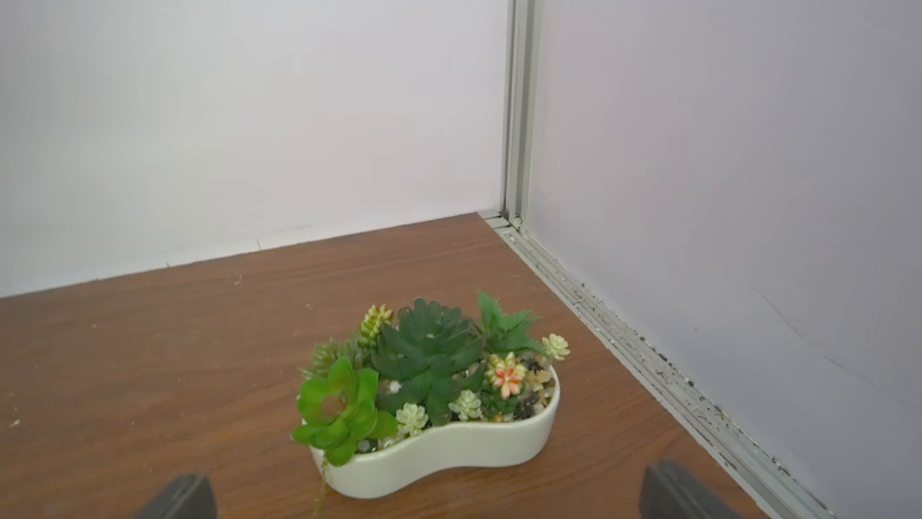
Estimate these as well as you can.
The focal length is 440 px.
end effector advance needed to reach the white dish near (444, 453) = 11.8 cm
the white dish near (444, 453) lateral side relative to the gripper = right
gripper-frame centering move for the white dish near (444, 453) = 2.3 cm to the right and 13.3 cm down
